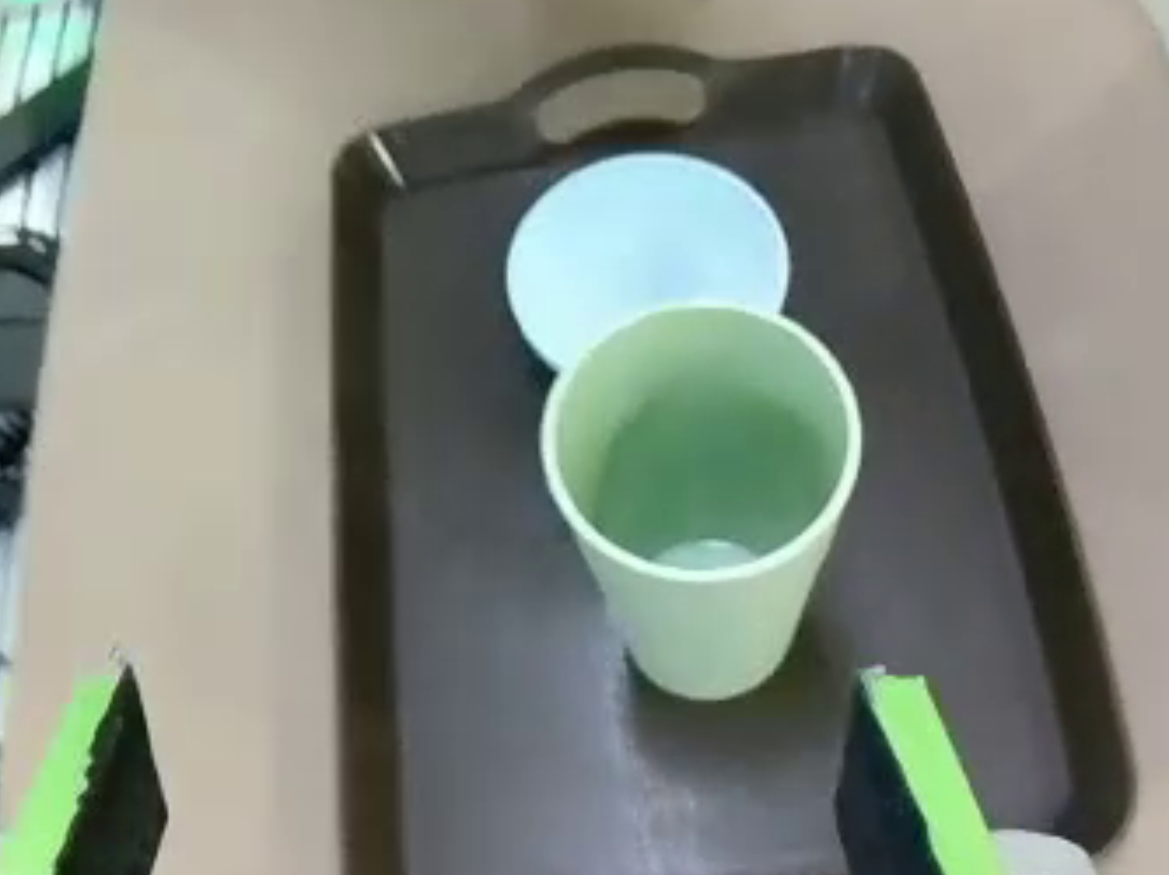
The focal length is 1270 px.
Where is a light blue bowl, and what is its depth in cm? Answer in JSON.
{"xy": [642, 232], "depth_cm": 51.5}
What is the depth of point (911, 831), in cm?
10.7
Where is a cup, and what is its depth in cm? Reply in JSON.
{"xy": [701, 432], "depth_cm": 40.9}
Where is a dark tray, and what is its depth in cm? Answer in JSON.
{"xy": [540, 803], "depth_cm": 45.0}
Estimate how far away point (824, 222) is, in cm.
56.5
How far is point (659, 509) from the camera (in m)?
0.444
